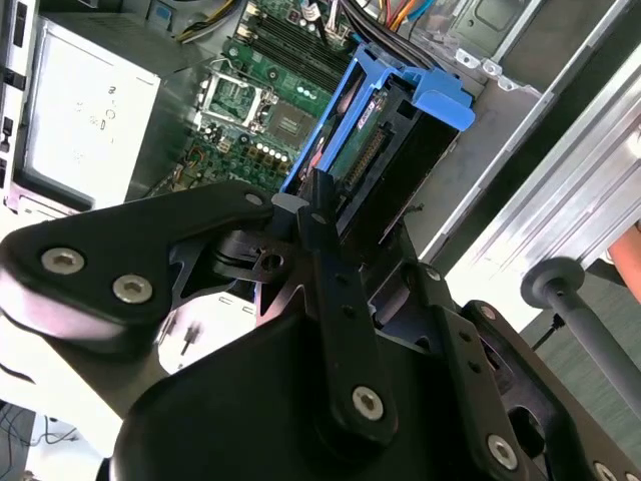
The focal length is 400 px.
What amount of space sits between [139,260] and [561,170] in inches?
19.81

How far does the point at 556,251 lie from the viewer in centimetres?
51.0

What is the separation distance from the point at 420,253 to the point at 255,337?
0.883ft

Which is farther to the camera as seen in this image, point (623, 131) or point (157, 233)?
point (623, 131)

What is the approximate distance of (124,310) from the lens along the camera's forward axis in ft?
0.212

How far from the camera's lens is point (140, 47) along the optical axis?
301mm

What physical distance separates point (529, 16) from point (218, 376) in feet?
1.462

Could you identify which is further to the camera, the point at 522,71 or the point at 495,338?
the point at 522,71

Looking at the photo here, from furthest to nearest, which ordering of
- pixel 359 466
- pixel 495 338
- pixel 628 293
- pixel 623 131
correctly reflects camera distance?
pixel 628 293 > pixel 623 131 > pixel 495 338 > pixel 359 466

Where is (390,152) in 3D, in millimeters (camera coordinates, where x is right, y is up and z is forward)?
(24, 29, 133)

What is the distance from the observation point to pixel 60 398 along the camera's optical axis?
6.8cm

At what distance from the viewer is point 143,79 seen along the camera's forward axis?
27.0 centimetres

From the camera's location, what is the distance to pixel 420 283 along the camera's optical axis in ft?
0.388

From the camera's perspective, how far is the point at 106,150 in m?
0.297

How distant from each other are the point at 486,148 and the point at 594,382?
2.072 meters

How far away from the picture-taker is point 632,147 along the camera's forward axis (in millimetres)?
442

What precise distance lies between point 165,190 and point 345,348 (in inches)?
15.86

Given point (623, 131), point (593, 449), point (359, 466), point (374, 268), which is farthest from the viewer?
point (623, 131)

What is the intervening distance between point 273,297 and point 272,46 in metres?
0.339

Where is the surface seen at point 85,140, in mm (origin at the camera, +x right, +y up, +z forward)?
(-174, 73, 293)

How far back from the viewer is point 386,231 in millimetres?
142

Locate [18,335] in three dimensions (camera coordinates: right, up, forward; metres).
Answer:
(-0.050, -0.016, 0.066)

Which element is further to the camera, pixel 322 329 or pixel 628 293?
pixel 628 293
